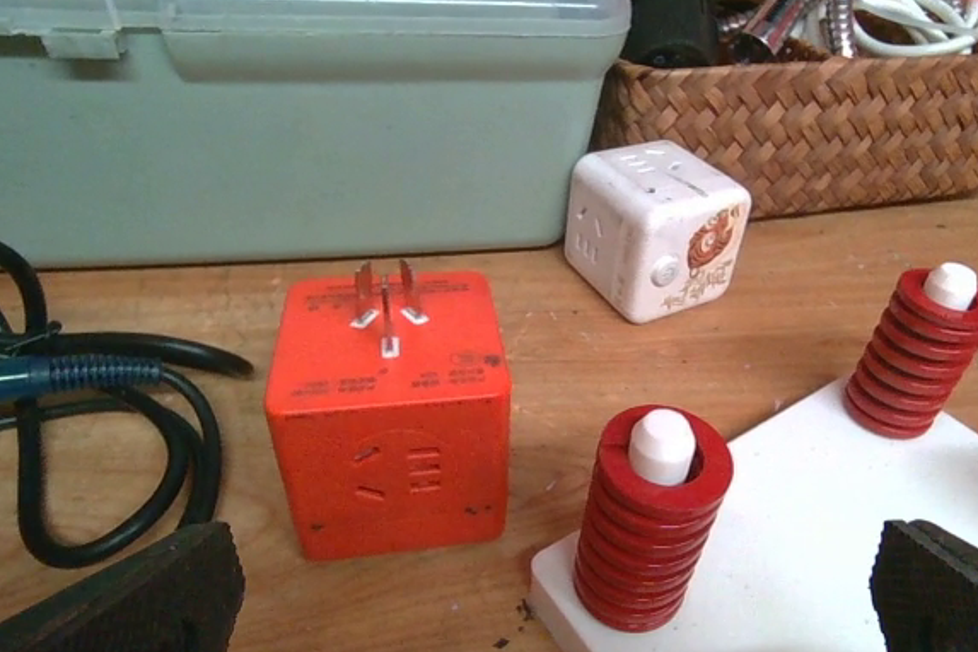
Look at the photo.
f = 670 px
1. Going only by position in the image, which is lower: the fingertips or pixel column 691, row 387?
The fingertips
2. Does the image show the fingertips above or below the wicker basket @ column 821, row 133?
Below
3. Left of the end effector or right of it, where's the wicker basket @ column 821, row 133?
Right
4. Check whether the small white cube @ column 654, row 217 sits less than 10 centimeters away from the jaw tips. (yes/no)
No
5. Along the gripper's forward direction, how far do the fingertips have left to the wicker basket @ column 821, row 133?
0.272 meters
